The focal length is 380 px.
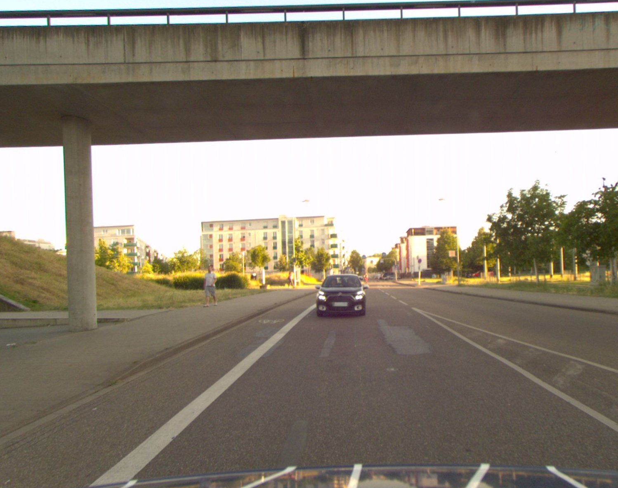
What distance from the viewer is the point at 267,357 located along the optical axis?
7.48 metres

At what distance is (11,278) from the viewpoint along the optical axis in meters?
19.1

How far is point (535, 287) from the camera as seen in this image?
2480 centimetres

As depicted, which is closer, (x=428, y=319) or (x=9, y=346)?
(x=9, y=346)

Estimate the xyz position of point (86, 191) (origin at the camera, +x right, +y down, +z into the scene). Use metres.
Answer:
(-5.66, -1.30, 10.83)

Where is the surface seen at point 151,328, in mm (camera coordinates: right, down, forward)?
(-4324, 2437, 11131)

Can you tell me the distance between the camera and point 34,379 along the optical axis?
6233 mm

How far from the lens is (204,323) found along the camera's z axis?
471 inches

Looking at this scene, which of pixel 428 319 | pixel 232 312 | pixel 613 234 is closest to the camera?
pixel 428 319

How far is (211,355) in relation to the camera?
7.87 metres

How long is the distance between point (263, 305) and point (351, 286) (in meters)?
5.80

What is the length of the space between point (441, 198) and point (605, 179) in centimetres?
1469

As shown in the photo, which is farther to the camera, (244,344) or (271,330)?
(271,330)

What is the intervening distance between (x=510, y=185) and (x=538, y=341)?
22694 millimetres

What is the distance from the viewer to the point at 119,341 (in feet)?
30.2

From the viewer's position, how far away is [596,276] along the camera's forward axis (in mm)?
22700

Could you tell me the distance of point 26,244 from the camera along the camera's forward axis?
26917 mm

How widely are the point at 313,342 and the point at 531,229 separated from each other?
23.8 meters

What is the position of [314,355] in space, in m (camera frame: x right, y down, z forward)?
(0.16, 2.24, 7.37)

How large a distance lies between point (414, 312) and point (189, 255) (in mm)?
66862

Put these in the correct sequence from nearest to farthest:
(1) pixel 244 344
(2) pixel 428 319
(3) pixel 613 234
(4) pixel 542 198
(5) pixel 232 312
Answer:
(1) pixel 244 344
(2) pixel 428 319
(5) pixel 232 312
(3) pixel 613 234
(4) pixel 542 198

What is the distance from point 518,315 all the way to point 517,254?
65.2ft

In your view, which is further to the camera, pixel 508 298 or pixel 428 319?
pixel 508 298
